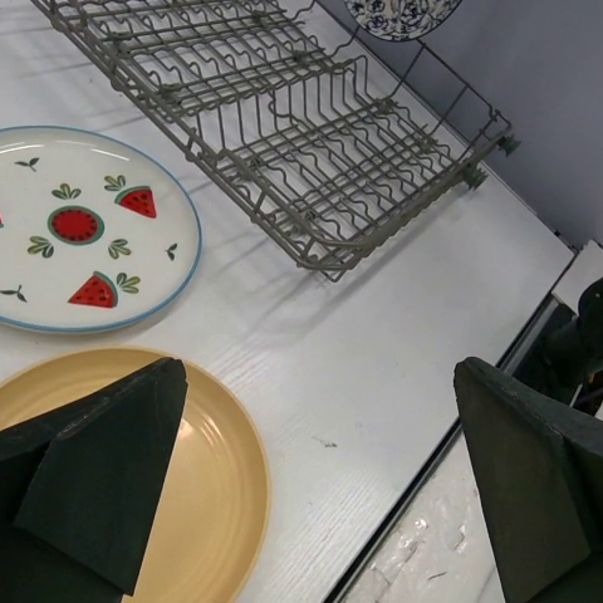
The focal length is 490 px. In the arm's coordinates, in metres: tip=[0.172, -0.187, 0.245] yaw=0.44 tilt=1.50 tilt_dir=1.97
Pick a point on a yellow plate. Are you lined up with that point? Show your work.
Yellow plate: pixel (211, 521)
Where the gripper would land if it went straight down: (183, 516)
Offset right in the image ≈ 0.020 m
Offset up in the image ≈ -0.002 m
Image right, in the arm's axes = (cos(yaw), sin(yaw)) = (cos(0.44), sin(0.44)) = (0.905, 0.426)
Image up, in the arm's axes = (-sin(yaw), cos(yaw)) = (-0.426, 0.905)
Move = offset right × image right + offset up × image up = 0.020 × (0.905, 0.426) + (-0.002) × (-0.426, 0.905) = (0.019, 0.007) m
Target = tip + move = (0.172, -0.187) + (0.019, 0.007) = (0.191, -0.180) m
Distance to move = √(0.019² + 0.007²) = 0.02025 m
Lined up (within 0.02 m)? 0.02025 ≥ 0.02, so no
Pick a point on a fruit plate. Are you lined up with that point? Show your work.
Fruit plate: pixel (65, 233)
Where the gripper would land if it went straight down: (183, 516)
Offset right in the image ≈ -0.129 m
Offset up in the image ≈ 0.205 m
Image right, in the arm's axes = (cos(yaw), sin(yaw)) = (cos(0.44), sin(0.44)) = (0.905, 0.426)
Image up, in the arm's axes = (-sin(yaw), cos(yaw)) = (-0.426, 0.905)
Move = offset right × image right + offset up × image up = -0.129 × (0.905, 0.426) + 0.205 × (-0.426, 0.905) = (-0.204, 0.131) m
Target = tip + move = (0.172, -0.187) + (-0.204, 0.131) = (-0.032, -0.056) m
Distance to move = √((-0.204)² + 0.131²) = 0.242 m
Lined up (within 0.02 m)? 0.242 ≥ 0.02, so no
